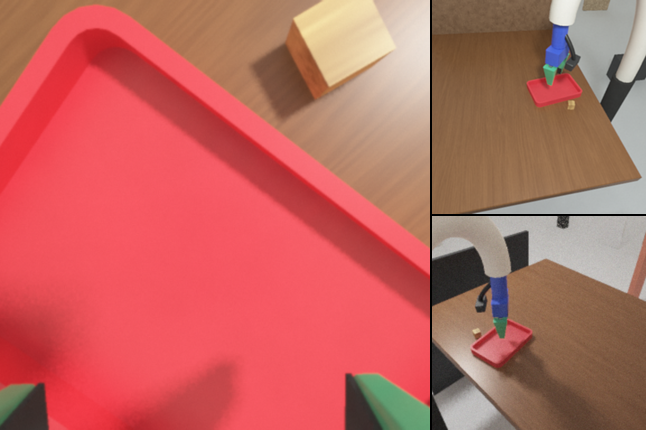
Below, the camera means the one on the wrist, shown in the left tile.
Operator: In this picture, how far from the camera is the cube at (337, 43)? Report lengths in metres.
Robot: 0.111
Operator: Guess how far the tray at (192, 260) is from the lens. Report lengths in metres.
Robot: 0.141
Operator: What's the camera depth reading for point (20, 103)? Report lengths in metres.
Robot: 0.121
